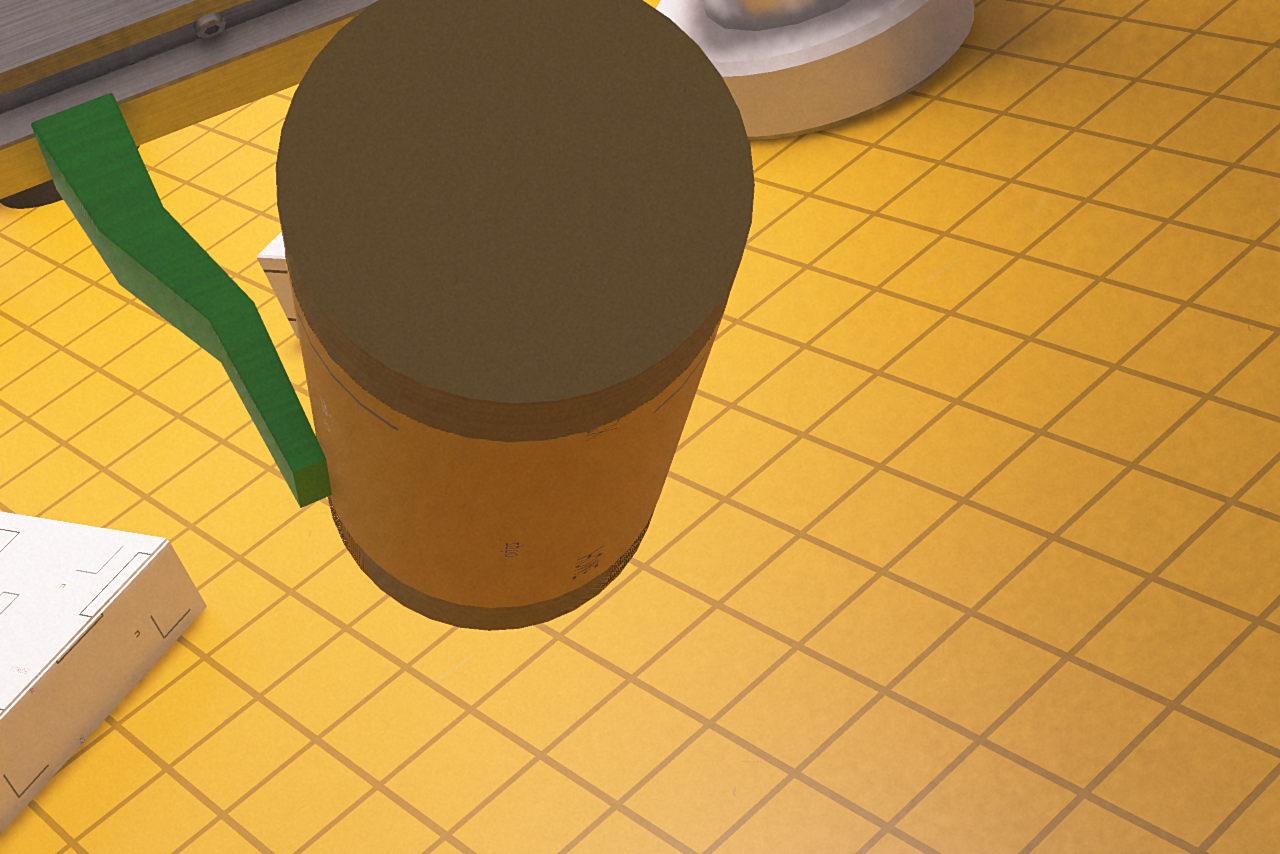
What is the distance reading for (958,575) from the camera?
0.617 m

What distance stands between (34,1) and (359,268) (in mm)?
115

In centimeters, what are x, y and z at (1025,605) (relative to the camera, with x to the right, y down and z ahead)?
(10.5, 4.8, 59.9)

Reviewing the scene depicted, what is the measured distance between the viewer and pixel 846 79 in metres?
0.832

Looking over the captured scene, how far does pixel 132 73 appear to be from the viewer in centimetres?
34.8

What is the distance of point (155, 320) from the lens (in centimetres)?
90.3

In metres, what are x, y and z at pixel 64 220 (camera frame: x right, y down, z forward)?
(-0.264, -0.095, 1.013)

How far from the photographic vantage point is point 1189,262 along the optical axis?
2.299 ft

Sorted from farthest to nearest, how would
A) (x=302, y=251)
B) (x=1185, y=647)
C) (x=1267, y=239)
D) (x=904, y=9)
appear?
1. (x=904, y=9)
2. (x=1267, y=239)
3. (x=1185, y=647)
4. (x=302, y=251)

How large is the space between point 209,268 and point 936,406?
14.99 inches

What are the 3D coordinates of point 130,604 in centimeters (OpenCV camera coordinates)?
(-16.1, 5.6, 69.9)

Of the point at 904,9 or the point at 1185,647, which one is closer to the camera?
the point at 1185,647

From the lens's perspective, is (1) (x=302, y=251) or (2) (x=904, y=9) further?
(2) (x=904, y=9)

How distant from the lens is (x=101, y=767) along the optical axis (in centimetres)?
67.5

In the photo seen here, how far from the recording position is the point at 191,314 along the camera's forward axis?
34.0 centimetres

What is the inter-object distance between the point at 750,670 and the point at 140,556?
213 mm

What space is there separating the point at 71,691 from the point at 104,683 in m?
0.013

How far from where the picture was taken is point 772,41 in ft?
2.763

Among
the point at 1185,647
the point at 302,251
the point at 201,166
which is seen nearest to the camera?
the point at 302,251

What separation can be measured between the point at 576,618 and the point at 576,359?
406 mm

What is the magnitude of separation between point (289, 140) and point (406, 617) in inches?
17.11

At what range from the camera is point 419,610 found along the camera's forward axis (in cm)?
36.6

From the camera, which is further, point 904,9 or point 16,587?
point 904,9
